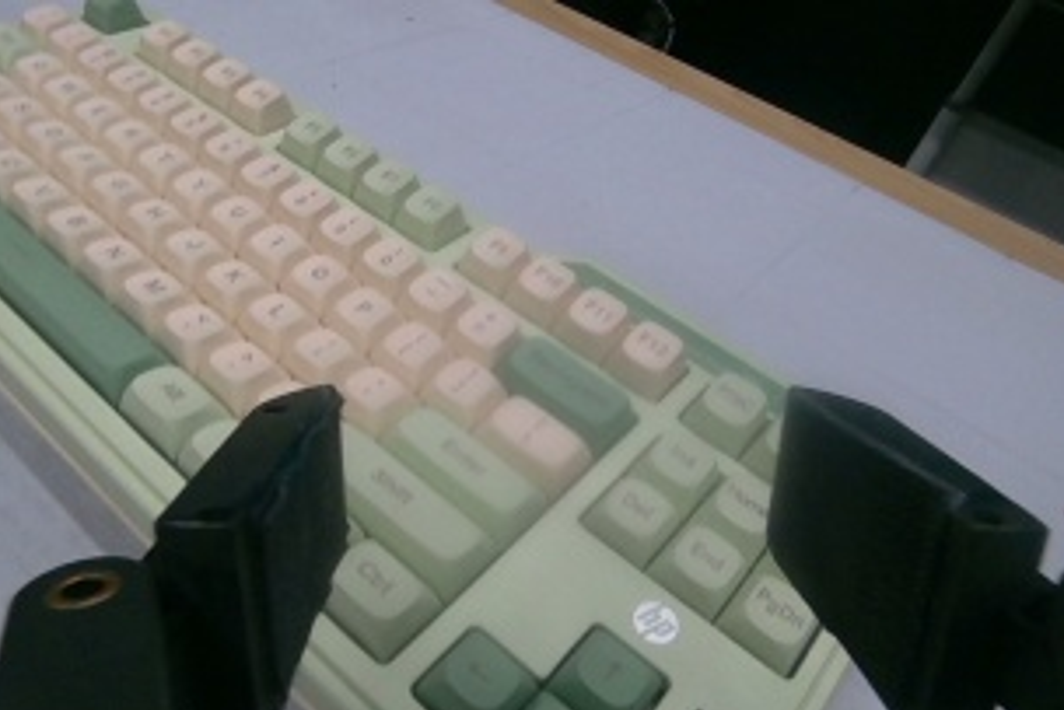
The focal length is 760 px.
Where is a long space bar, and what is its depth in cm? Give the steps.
Pixel: (96, 341)
Edges: (0, 293), (44, 249)
Span in the image = √((44 − 0)² + (293 − 249)²) = 62 px
Actual span ≈ 1.7 cm
Depth = focal length × actual span ÷ span in the image = 760 × 1.7 ÷ 62 = 20.8 cm
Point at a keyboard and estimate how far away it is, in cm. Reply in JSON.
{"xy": [176, 253], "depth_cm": 21.6}
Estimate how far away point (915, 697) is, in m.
0.077
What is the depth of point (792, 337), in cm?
29.4
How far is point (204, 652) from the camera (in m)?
0.073
